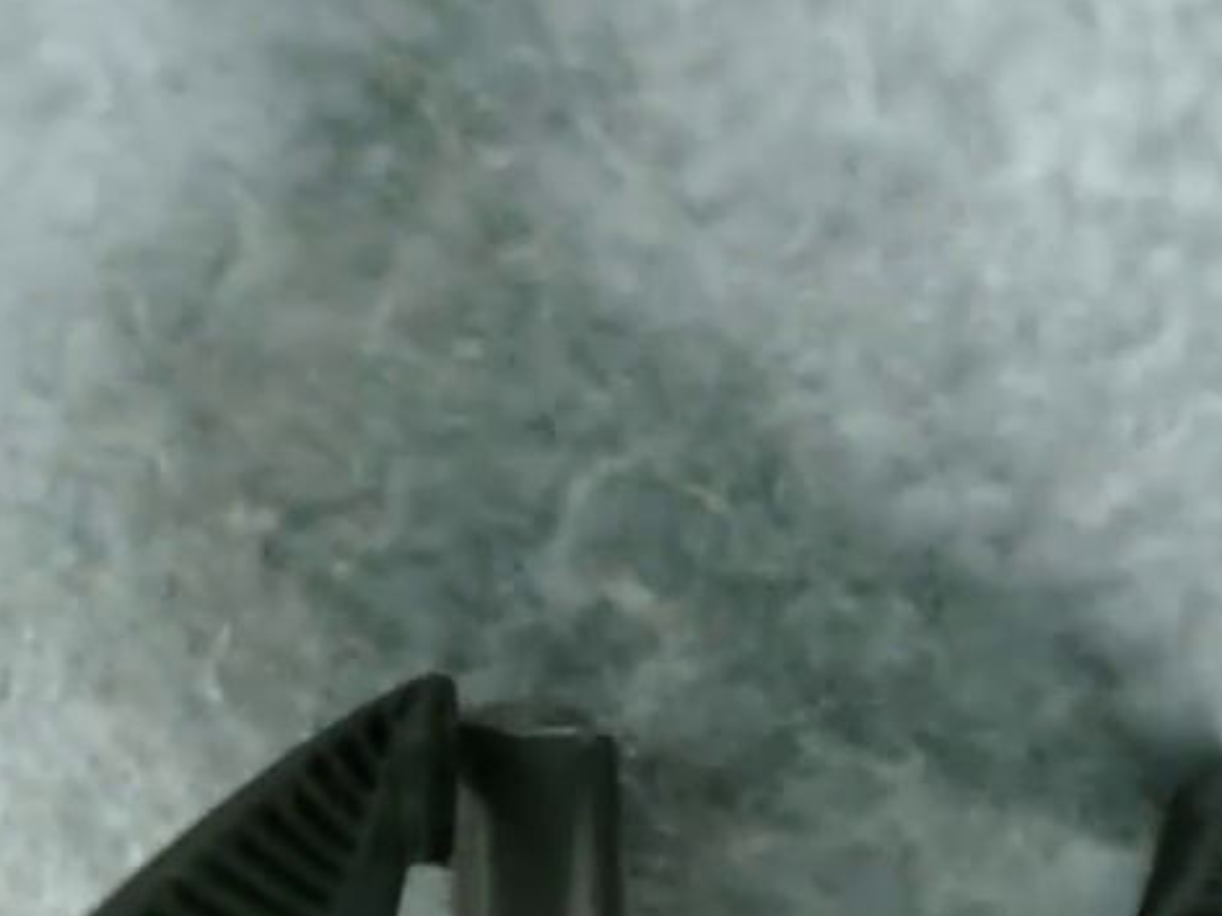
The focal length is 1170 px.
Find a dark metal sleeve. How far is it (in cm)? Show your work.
Position in the image: (538, 886)
Endpoints: (456, 888), (622, 882)
Span in pixels = √((622 − 456)² + (888 − 882)²) = 166 px
Physical span ≈ 1.7 cm
Distance from the camera = focal length × physical span ÷ span in pixels = 1170 × 1.7 ÷ 166 = 12.0 cm
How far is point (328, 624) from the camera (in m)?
0.138
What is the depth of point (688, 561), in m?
0.126
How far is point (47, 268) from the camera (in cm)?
14.8
